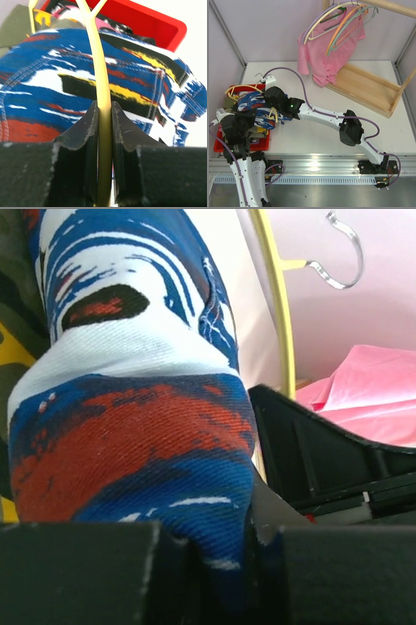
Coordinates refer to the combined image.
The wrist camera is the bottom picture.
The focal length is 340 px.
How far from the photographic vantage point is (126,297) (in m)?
0.109

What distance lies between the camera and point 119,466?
8.2 centimetres

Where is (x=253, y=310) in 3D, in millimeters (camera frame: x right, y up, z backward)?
(88, 208, -654)

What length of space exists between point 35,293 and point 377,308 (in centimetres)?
61.9

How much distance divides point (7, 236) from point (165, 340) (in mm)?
122

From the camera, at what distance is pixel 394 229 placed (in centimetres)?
52.2

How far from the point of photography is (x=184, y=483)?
0.252 ft

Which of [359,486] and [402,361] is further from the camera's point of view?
[402,361]

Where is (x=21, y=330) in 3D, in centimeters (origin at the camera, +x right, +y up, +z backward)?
(-9.2, 4.3, -17.1)

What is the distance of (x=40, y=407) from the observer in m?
0.099

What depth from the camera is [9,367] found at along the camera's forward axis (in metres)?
0.166

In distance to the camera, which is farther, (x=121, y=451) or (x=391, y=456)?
(x=391, y=456)

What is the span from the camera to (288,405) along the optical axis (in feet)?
0.657

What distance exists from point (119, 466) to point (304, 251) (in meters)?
0.645

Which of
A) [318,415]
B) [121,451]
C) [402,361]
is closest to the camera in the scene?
[121,451]

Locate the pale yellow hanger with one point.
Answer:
[276,304]

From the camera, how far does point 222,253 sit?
55.7 cm

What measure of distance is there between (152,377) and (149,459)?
0.027 metres
